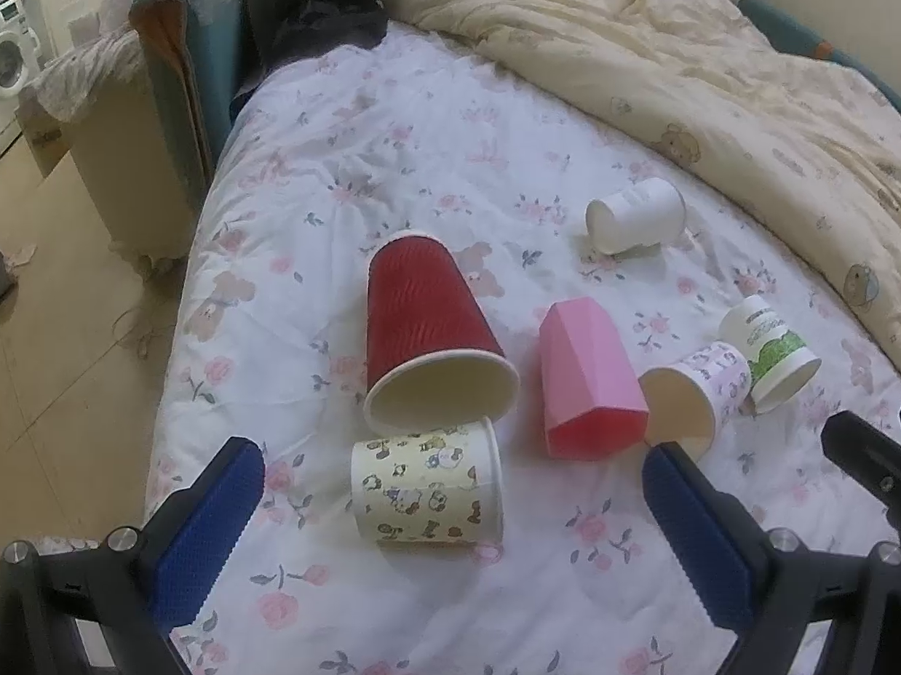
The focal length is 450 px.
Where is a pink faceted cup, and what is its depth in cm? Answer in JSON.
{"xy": [584, 380], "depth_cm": 24.5}
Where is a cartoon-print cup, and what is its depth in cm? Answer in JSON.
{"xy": [428, 489], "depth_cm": 19.6}
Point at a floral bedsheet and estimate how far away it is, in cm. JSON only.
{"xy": [377, 613], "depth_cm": 19.2}
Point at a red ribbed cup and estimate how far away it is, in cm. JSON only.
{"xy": [428, 329], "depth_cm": 23.2}
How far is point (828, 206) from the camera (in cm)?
37.9
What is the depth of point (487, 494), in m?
0.194
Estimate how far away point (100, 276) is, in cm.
89.0
